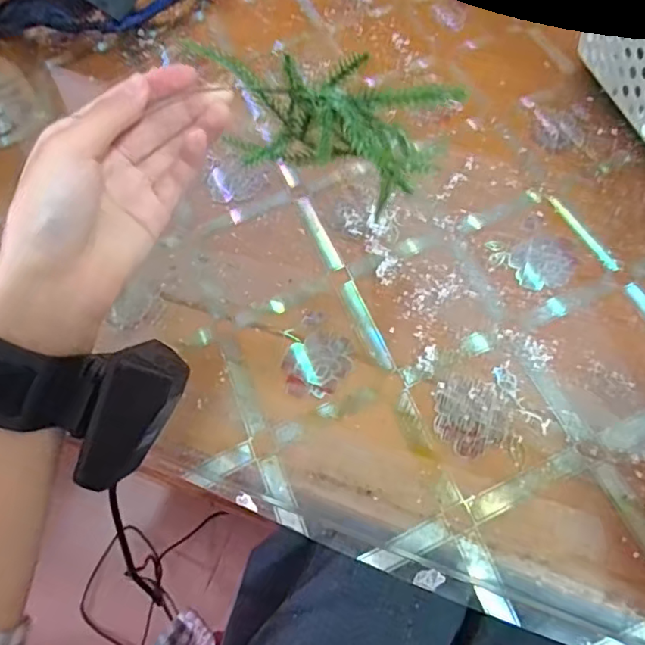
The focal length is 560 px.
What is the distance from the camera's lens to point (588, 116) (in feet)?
1.395

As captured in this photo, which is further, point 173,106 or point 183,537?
point 183,537

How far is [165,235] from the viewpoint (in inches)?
15.46

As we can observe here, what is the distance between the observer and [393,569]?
0.294 metres

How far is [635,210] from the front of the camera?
14.81 inches

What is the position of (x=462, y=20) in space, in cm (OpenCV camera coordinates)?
(12.5, -26.9, 49.5)

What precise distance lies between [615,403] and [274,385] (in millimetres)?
194

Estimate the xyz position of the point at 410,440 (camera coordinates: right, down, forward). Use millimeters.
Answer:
(50, 67, 314)

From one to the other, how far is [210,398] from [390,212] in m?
0.177

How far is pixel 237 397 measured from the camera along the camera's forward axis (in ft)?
1.078

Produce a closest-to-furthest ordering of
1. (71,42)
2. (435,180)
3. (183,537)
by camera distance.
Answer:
1. (435,180)
2. (71,42)
3. (183,537)

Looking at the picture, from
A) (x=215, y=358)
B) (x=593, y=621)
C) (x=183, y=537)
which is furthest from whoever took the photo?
(x=183, y=537)

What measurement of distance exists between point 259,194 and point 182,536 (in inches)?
23.50

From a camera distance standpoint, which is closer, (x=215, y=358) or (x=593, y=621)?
(x=593, y=621)

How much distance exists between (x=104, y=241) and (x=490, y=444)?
0.226m

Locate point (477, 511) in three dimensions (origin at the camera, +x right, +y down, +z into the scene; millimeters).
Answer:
(81, 99, 292)

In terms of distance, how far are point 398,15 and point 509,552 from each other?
1.483 ft

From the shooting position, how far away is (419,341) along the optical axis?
338 mm

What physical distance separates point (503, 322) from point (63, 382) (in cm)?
24.6

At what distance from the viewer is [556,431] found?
0.306 metres

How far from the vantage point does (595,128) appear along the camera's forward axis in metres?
0.417

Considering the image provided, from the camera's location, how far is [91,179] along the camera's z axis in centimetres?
24.3
